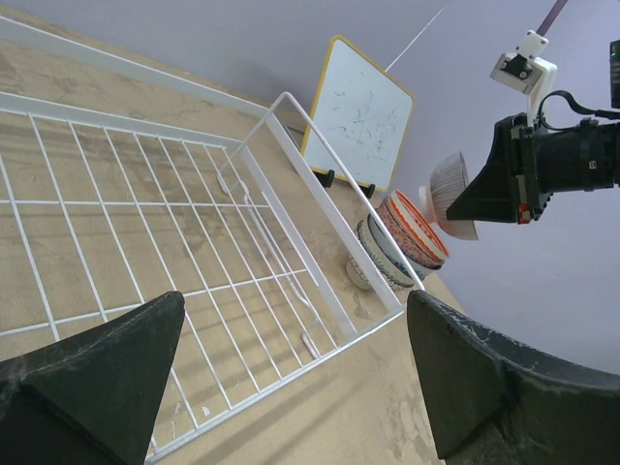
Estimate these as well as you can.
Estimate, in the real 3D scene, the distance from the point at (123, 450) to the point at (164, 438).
16.4 cm

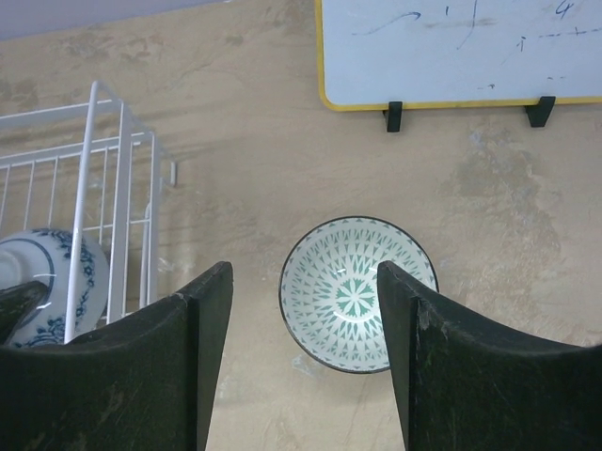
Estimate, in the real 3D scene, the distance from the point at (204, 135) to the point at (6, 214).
24.0 cm

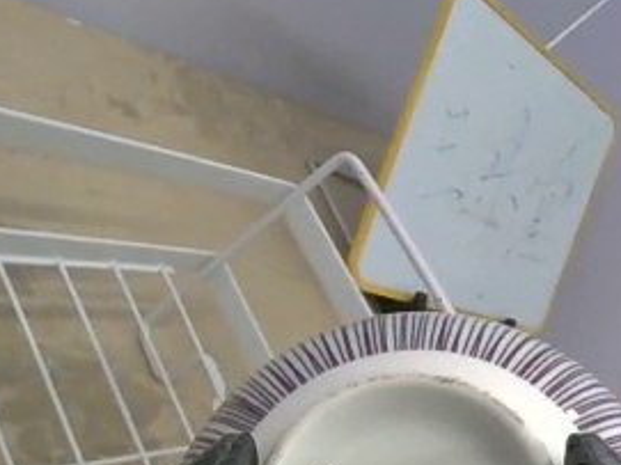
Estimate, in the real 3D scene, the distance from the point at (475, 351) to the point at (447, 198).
46.7 cm

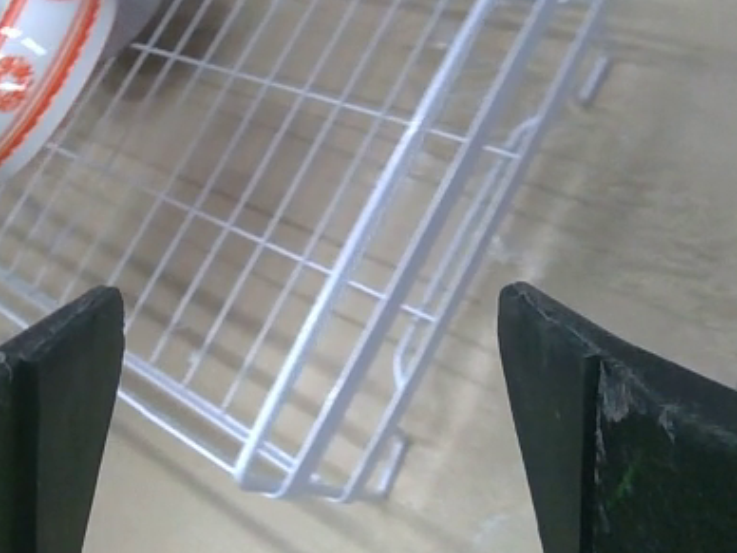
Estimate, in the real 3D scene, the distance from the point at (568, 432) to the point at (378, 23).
38.8 cm

